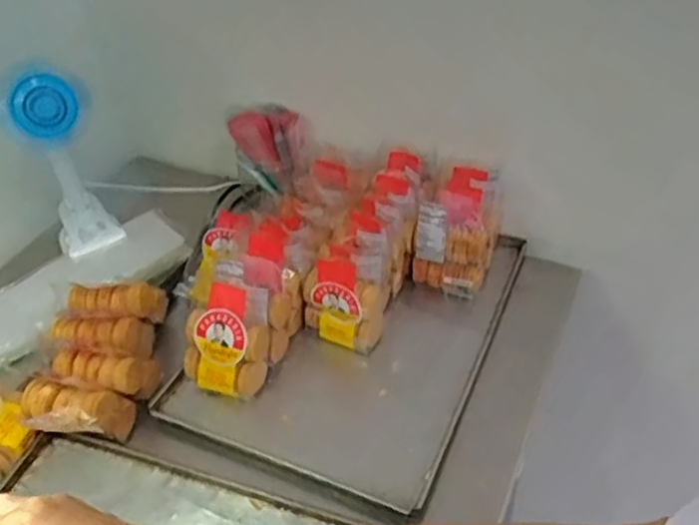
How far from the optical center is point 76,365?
2.306ft

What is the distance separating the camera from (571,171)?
2.410 feet

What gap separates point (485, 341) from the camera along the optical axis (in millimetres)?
765

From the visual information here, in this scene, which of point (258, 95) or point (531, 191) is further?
point (258, 95)

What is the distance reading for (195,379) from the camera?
0.758 m

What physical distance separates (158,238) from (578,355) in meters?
0.599

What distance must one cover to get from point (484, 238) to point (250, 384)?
324mm

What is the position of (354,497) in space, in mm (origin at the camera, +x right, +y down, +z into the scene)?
(5, 231, 665)

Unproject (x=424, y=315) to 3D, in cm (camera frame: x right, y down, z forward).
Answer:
(9.3, 6.6, 84.1)

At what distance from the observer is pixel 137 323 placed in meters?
0.771

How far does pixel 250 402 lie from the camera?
74.5 centimetres

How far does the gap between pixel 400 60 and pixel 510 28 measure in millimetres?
224

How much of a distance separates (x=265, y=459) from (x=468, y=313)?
31.0 cm

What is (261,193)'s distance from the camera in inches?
38.02

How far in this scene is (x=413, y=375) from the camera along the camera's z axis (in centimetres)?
77.5

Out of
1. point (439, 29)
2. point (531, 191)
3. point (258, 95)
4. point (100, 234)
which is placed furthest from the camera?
point (258, 95)

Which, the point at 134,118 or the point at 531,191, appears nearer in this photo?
the point at 531,191

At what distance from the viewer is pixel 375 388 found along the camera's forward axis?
0.759 meters

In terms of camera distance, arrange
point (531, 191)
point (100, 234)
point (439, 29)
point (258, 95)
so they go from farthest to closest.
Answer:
point (258, 95), point (100, 234), point (531, 191), point (439, 29)

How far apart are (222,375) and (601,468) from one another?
604 millimetres

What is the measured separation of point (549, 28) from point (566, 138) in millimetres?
164

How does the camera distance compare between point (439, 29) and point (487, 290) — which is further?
point (487, 290)

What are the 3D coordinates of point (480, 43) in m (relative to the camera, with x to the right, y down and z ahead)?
(0.128, -0.214, 0.662)
